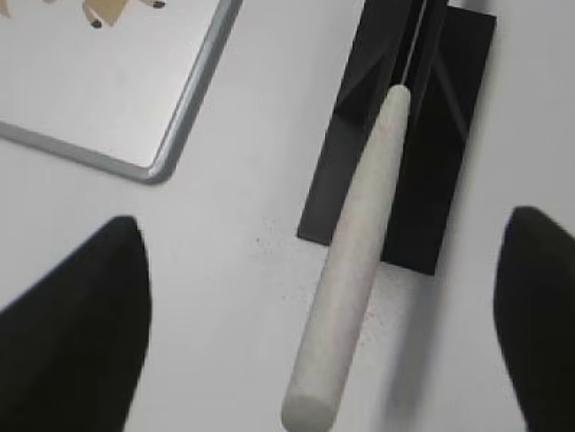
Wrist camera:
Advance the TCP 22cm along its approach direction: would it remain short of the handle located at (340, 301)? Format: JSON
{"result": false}
